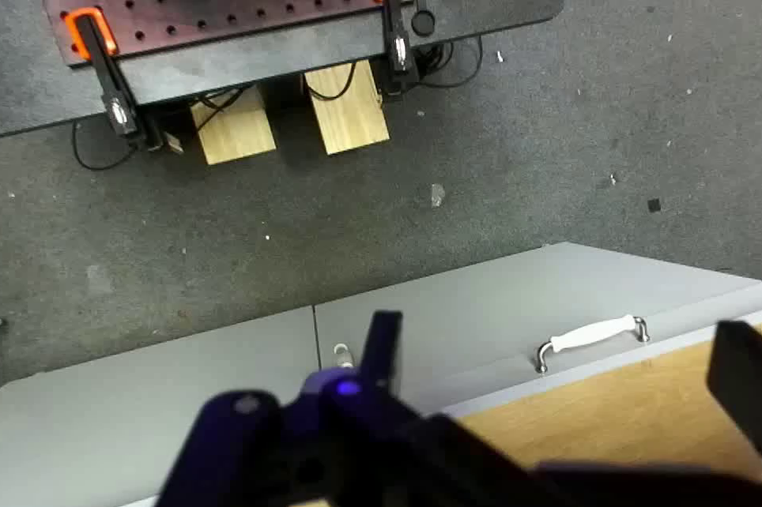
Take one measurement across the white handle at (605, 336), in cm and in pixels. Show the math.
True span ≈ 13.3 cm
Endpoints: (535, 358), (645, 324)
Span in pixels = sqrt((645 - 535)^2 + (358 - 324)^2) = 115 px
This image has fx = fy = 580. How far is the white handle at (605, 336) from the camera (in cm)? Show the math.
Depth = focal length * true span / span in pixels = 580 * 13.3 / 115 = 67.1 cm
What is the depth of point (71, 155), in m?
1.31
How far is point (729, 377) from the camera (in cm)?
14.9
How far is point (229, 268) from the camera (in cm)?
140.3
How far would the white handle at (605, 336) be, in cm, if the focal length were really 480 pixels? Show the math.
Depth = focal length * true span / span in pixels = 480 * 13.3 / 115 = 55.5 cm
